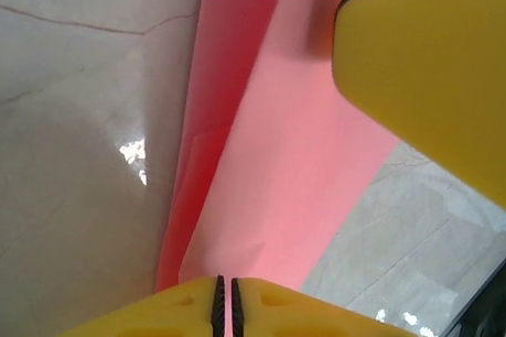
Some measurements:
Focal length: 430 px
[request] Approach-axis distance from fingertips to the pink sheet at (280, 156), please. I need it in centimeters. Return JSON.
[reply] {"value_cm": 2}
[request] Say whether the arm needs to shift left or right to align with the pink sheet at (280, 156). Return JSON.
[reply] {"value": "right"}
